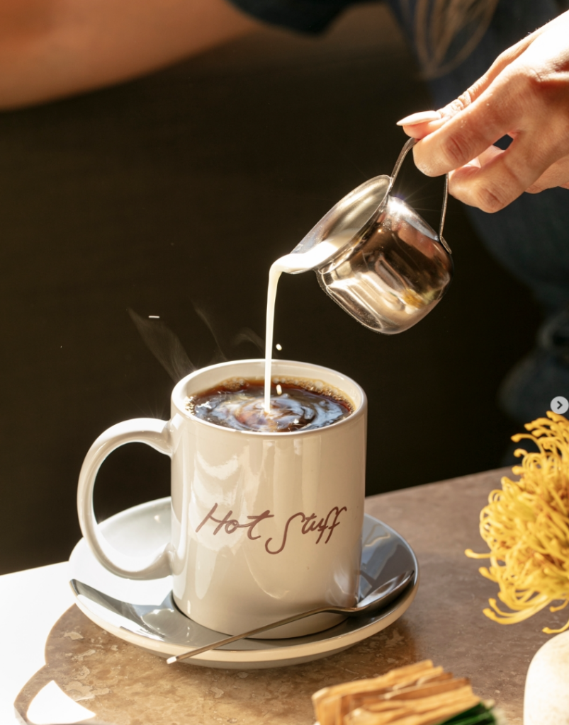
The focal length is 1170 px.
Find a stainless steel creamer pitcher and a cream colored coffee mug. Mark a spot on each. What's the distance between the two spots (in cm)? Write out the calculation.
Stainless steel creamer pitcher: pixel (381, 255), depth ≈ 47.6 cm
Cream colored coffee mug: pixel (249, 507), depth ≈ 46.4 cm
Gap in the image plane ≈ 11.4 cm
Depth gap = 47.6 - 46.4 = 1.2 cm
Total distance = √(gap in the image plane² + depth gap²) = √(11.4² + 1.2²) = 11.5 cm
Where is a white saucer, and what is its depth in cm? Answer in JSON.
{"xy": [191, 634], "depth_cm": 48.4}
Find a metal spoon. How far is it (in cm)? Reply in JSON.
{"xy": [358, 610], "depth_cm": 49.1}
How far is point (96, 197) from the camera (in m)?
0.673
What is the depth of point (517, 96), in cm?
45.4
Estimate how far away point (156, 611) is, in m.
0.504
